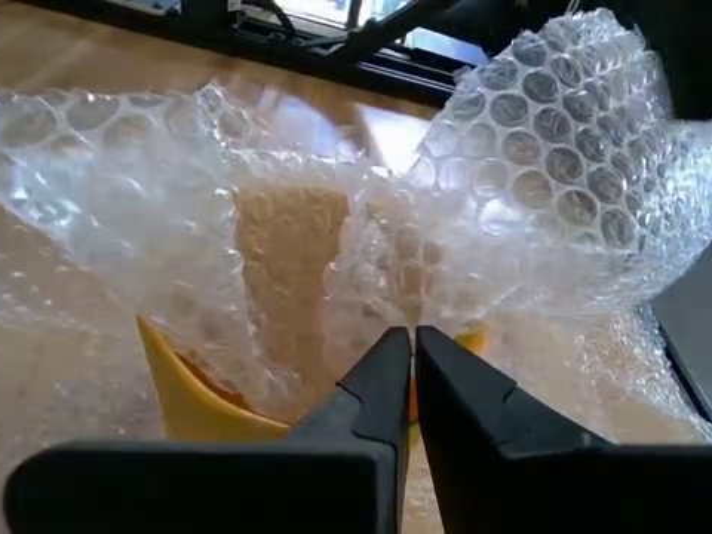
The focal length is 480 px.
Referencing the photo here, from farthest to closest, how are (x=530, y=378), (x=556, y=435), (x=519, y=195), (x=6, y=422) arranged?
(x=530, y=378) → (x=6, y=422) → (x=519, y=195) → (x=556, y=435)

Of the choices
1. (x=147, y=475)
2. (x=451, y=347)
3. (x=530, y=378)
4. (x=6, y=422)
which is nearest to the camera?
(x=147, y=475)

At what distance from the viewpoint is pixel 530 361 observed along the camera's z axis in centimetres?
25.5

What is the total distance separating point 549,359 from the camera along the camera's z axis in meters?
0.259

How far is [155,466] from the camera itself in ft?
0.115

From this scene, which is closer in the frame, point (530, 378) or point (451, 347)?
point (451, 347)

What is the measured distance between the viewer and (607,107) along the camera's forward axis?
138mm

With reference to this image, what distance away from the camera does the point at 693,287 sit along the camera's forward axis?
174.4 centimetres

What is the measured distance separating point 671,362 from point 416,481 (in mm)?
185

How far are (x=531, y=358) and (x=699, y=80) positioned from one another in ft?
0.524

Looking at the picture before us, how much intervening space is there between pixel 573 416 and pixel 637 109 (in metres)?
0.155

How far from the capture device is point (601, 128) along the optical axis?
13.7 cm

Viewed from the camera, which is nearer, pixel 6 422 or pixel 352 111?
pixel 6 422

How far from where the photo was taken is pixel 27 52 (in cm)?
39.0

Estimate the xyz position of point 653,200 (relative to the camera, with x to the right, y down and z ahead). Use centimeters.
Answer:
(8.7, -1.9, 13.8)

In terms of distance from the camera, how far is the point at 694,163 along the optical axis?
0.141 m

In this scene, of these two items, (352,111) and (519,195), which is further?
(352,111)

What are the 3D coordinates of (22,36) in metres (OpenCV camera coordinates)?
(-0.282, -0.195, 0.409)

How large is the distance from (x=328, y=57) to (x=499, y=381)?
0.496 m

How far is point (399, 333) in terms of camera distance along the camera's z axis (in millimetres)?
102

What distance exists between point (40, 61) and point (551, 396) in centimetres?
44.0

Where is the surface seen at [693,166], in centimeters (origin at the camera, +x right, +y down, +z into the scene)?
(10.1, -3.0, 14.1)

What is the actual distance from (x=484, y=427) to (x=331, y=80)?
0.508m
